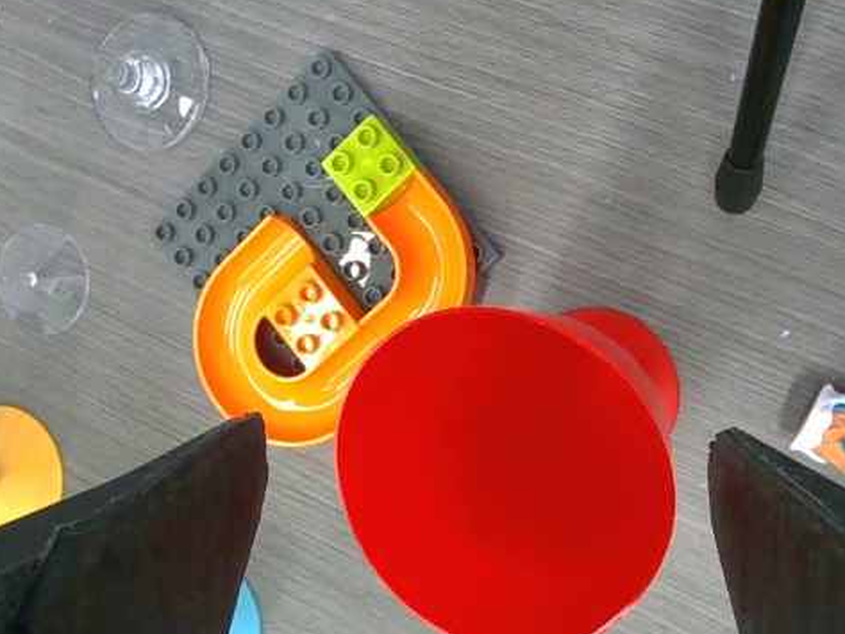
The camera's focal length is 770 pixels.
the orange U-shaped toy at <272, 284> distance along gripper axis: 16.2 centimeters
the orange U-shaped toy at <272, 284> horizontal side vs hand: left
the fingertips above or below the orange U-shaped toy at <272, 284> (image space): below
